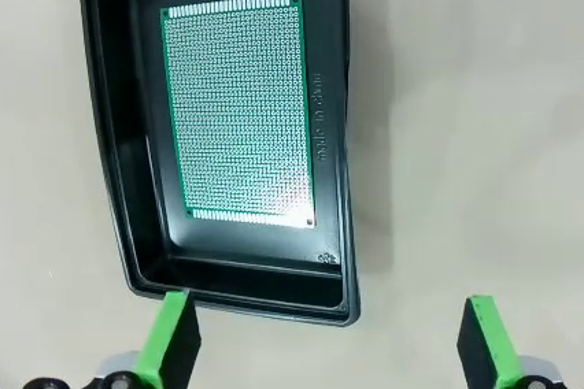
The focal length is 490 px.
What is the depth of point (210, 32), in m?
0.241
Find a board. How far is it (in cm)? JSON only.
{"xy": [241, 108], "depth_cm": 24.9}
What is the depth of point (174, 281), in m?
0.270
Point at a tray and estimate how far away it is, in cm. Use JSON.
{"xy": [110, 171], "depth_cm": 24.9}
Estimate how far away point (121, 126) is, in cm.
25.0
